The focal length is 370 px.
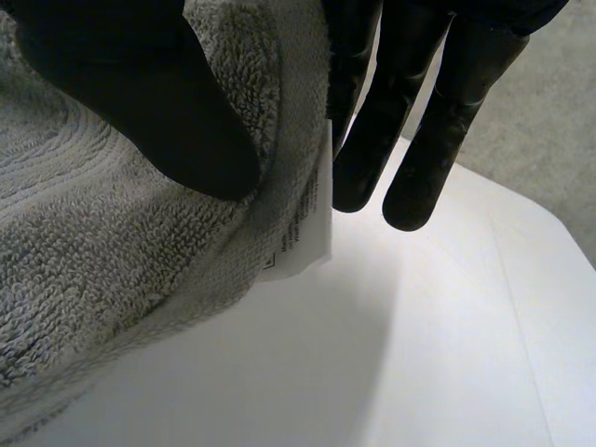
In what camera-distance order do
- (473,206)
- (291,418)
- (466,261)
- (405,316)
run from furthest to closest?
(473,206) > (466,261) > (405,316) > (291,418)

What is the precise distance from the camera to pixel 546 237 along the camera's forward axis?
42.4 cm

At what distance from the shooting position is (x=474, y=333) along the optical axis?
222mm

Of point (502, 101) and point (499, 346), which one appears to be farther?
point (502, 101)

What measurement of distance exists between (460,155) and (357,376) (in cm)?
47.6

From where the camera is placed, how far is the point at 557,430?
0.186m

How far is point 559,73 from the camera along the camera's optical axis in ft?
1.544

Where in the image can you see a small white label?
[303, 234]

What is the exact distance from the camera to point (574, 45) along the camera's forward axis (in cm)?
45.4

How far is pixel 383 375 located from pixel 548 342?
150 millimetres

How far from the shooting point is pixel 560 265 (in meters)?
0.367

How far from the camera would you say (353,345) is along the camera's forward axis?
7.15 inches

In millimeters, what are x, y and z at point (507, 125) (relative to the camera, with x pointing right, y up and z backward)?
(301, 135, -516)

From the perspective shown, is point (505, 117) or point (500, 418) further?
point (505, 117)

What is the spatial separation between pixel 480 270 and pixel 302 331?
0.606 ft

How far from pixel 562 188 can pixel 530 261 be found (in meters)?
0.255

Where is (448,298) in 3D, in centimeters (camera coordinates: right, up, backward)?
(10.2, -5.2, -24.3)

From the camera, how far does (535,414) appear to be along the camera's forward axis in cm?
18.9
